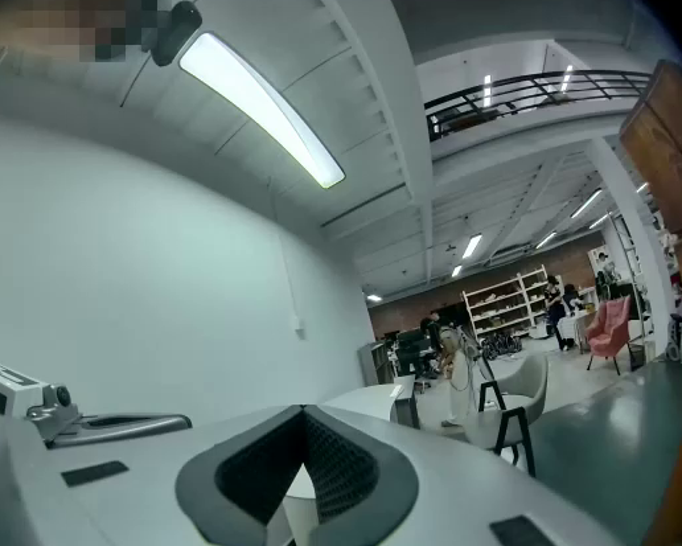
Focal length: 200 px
Given the spot at pixel (448, 288) and the spot at pixel (217, 265), the farther one from the lens is the spot at pixel (448, 288).
Of the spot at pixel (405, 151) and the spot at pixel (287, 124), the one in front from the camera's view is the spot at pixel (287, 124).
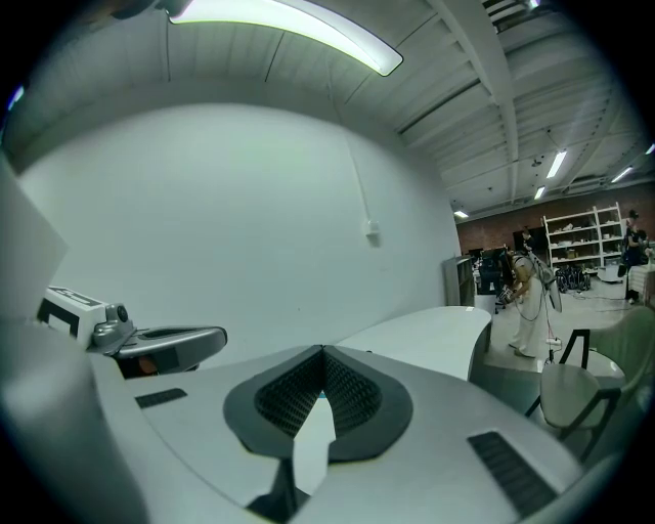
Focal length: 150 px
Given the spot at pixel (305, 241) and the spot at pixel (336, 134), the farther one from the lens is the spot at pixel (336, 134).
Of the spot at pixel (210, 273) and the spot at pixel (311, 155), the one in front from the camera's view is the spot at pixel (210, 273).
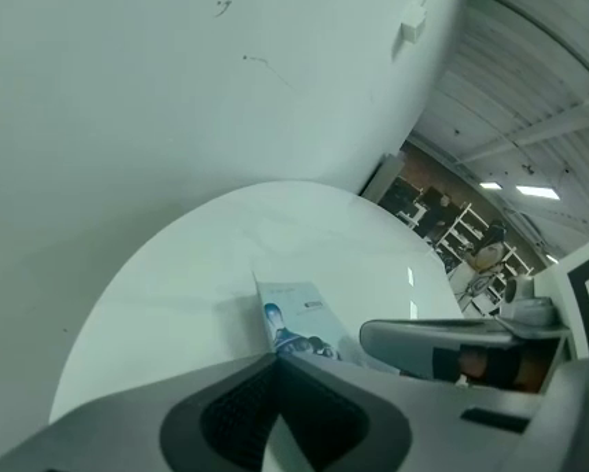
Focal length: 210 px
Given the spot at pixel (380, 154) and the spot at pixel (276, 174), the farther one from the lens is the spot at pixel (380, 154).
Of the spot at pixel (309, 169) and the spot at pixel (190, 314), the one in front from the camera's view is the spot at pixel (190, 314).
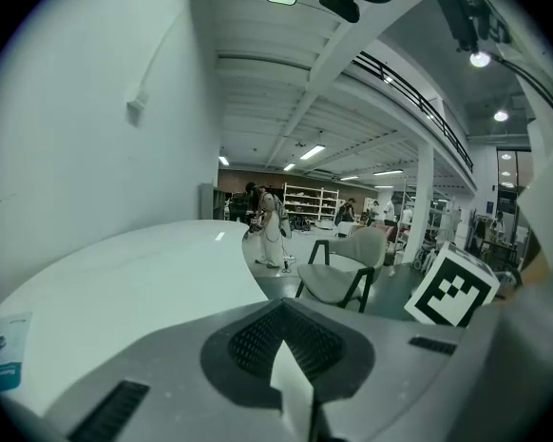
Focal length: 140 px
Given the spot at pixel (267, 220) and the spot at pixel (189, 202), the farther one from the lens is the spot at pixel (267, 220).
Of the spot at pixel (274, 185) and the spot at pixel (281, 361), the one in front from the camera's view is the spot at pixel (281, 361).
